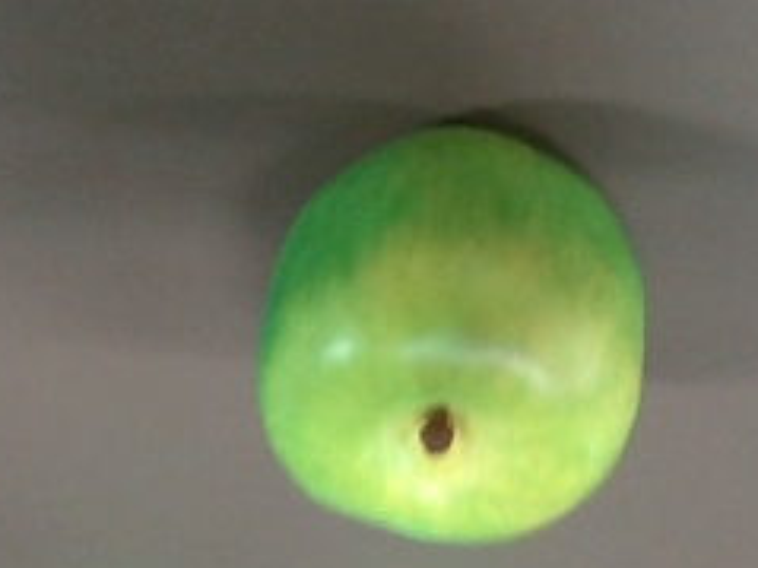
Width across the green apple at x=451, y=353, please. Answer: 7.4 cm
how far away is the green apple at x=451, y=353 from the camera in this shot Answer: 22.4 cm
